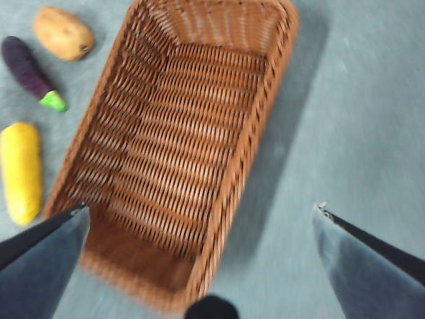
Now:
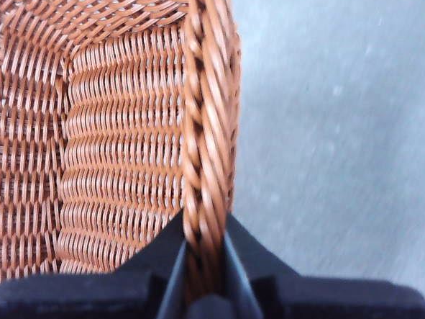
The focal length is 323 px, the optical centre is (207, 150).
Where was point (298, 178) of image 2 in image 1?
[304, 119]
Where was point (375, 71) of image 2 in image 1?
out of view
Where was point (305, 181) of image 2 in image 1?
[313, 122]
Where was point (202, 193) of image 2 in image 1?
moved
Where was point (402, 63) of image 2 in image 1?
out of view
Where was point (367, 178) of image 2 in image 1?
[397, 99]
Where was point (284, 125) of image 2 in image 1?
hidden
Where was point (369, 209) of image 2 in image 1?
[405, 140]
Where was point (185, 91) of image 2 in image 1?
moved
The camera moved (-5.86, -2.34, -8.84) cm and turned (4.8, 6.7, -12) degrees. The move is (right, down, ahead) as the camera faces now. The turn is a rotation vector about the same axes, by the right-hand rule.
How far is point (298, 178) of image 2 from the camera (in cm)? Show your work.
In image 1: (304, 119)
Lens distortion: small
With the camera's turn undone = (304, 119) rotated by (-4.8, -6.7, 12) degrees = (266, 163)
Disparity in x = 266 − 298 = -32 px
Pixels from centre = 266 − 207 = 59 px
Depth = (focal length × move right − pixels from centre × move ahead) ÷ disparity = (323 × (-5.86) − 59 × (-8.84)) ÷ (-32) = (-1892.78 − (-521.56)) ÷ (-32) = -1371.22 ÷ (-32) = 42.9 cm
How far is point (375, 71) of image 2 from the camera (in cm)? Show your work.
In image 1: out of view, so can't triangulate
Depth ≈ 46.4 cm
